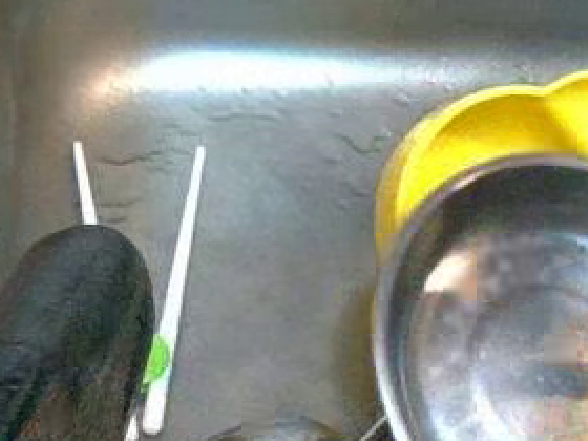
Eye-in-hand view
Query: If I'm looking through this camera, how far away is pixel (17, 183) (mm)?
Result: Around 315 millimetres
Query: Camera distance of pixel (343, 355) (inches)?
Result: Around 13.1 inches
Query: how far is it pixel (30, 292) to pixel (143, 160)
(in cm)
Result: Around 29.0 centimetres
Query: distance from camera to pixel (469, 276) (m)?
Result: Around 0.320 metres
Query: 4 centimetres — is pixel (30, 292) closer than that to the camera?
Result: Nope
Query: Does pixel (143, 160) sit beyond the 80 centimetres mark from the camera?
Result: Nope
